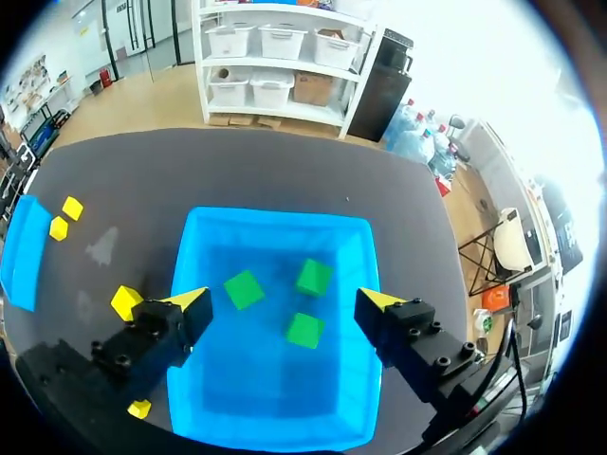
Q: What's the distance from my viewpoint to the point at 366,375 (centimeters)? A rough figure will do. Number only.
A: 12
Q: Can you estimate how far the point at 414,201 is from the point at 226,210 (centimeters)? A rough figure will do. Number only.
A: 30
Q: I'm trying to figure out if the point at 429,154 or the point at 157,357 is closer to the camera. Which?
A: point at 157,357
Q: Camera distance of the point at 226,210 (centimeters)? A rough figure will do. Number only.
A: 17
